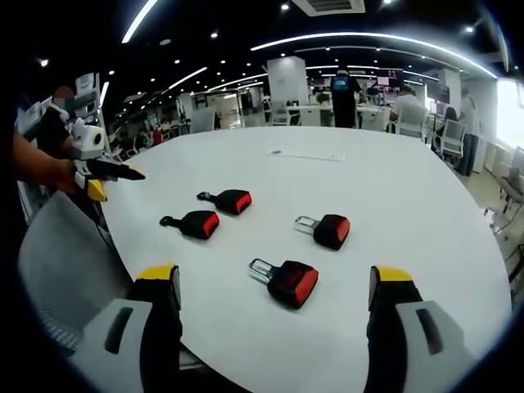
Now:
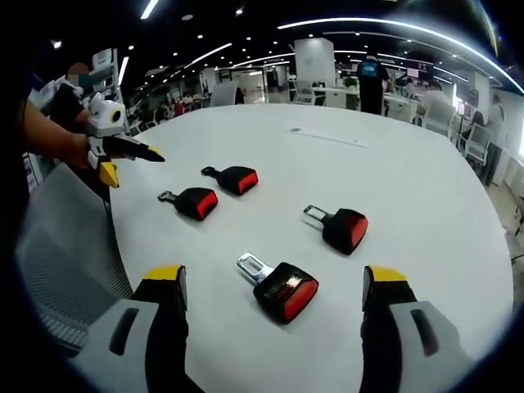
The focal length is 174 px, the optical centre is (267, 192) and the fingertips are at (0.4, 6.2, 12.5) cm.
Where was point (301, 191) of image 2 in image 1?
[290, 205]
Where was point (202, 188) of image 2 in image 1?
[204, 211]
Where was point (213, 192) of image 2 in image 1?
[214, 213]
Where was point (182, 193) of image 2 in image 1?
[184, 217]
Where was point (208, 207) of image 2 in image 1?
[212, 227]
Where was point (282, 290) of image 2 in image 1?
[291, 280]
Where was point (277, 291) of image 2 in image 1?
[287, 282]
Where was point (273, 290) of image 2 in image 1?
[283, 281]
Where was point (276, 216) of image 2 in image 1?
[272, 228]
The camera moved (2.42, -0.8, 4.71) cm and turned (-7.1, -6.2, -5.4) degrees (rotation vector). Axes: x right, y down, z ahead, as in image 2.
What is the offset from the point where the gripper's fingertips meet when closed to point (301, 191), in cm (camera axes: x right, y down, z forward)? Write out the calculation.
In image 1: (290, 205)
Lens distortion: small
Corrected for the turn = (290, 205) rotated by (7.1, 6.2, 5.4) degrees = (309, 187)
Parallax in x = 309 - 301 = 8 px, too small to triangulate
Depth: about 30.1 cm
Right of the camera: about 6.0 cm
Down from the camera: about -0.3 cm
Offset = (right, down, depth) - fingertips = (6.0, -0.3, 30.1) - (0.4, 6.2, 12.5) = (5.6, -6.5, 17.6) cm
Between the fingers? no
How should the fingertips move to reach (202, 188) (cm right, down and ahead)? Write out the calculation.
In image 1: (204, 211)
Lens distortion: small
Corrected for the turn = (204, 211) rotated by (7.1, 6.2, 5.4) degrees = (224, 184)
Parallax in x = 224 - 202 = 22 px
Pixels from centre = 224 - 267 = -43 px
Depth = (focal length * move right - pixels from centre * move ahead) / parallax = (174 * 2.42 - (-43) * 4.71) / 22 = (421.08 - (-202.53)) / 22 = 623.61 / 22 = 28.3 cm
Right of the camera: about -11.2 cm
Down from the camera: about -0.7 cm
Offset = (right, down, depth) - fingertips = (-11.2, -0.7, 28.3) - (0.4, 6.2, 12.5) = (-11.6, -6.9, 15.8) cm
Between the fingers? no
